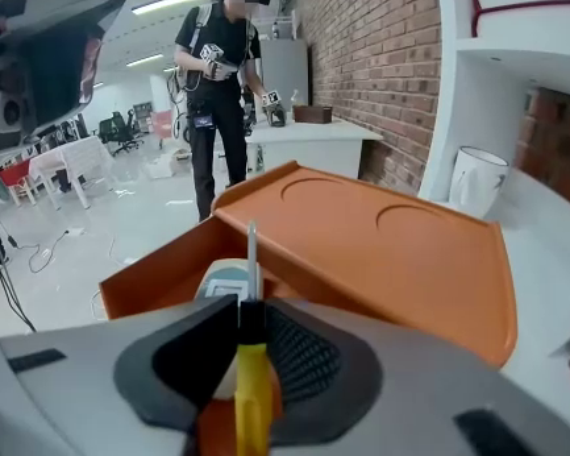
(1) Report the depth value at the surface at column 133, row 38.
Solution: 2.12 m.
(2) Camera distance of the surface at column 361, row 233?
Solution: 0.16 m.
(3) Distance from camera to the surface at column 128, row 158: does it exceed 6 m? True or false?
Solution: False.
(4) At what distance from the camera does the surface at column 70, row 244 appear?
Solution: 1.26 m.
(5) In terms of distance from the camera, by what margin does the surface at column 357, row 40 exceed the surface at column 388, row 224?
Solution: 0.66 m.
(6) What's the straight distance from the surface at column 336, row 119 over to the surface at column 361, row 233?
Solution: 1.33 m.
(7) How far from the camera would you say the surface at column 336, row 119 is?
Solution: 1.23 m.
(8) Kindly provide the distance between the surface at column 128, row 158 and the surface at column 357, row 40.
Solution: 4.29 m.
